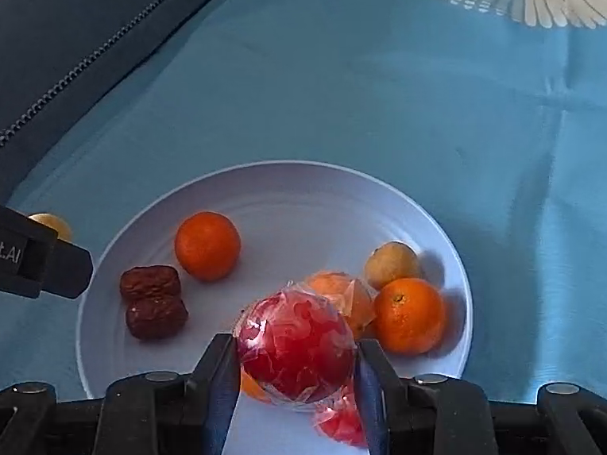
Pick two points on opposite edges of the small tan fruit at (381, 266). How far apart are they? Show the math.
Physical size: about 2.8 cm
Edges: (363, 272), (416, 255)
Size in the image = sqrt((416 - 363)^2 + (272 - 255)^2) = 56 px
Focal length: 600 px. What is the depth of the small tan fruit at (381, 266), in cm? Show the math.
Distance = focal length * physical size / size in the image = 600 * 2.8 / 56 = 30.0 cm
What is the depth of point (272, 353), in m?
0.125
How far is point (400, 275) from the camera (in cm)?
29.2
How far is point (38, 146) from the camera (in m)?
0.403
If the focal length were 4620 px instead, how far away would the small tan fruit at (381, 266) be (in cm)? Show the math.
Distance = focal length * physical size / size in the image = 4620 * 2.8 / 56 = 231.0 cm
